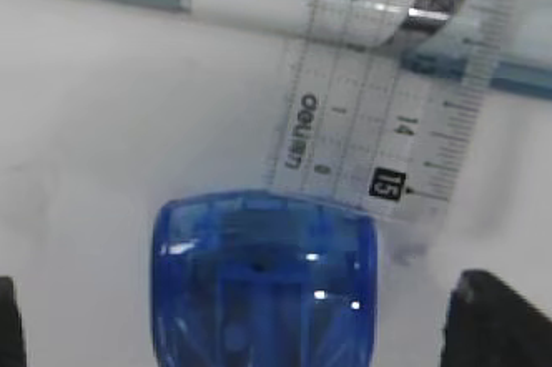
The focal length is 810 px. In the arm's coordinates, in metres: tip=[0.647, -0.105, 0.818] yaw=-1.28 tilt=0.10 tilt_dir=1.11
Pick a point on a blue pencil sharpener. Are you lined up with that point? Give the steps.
Blue pencil sharpener: pixel (266, 313)
Spot straight below the gripper: (232, 263)
Gap right in the picture ≈ 0.005 m
Gap up in the picture ≈ -0.009 m
Picture right, in the arm's axes = (cos(yaw), sin(yaw)) = (cos(-1.28), sin(-1.28)) = (0.287, -0.958)
Picture up, in the arm's axes = (-sin(yaw), cos(yaw)) = (0.958, 0.287)
Move = gap right × picture right + gap up × picture up = 0.005 × (0.287, -0.958) + (-0.009) × (0.958, 0.287) = (-0.007, -0.007) m
Target = tip + move = (0.647, -0.105) + (-0.007, -0.007) = (0.640, -0.112) m
Length of the move = √((-0.007)² + (-0.007)²) = 0.010 m
Lined up (within 0.02 m)? 0.010 < 0.02, so yes
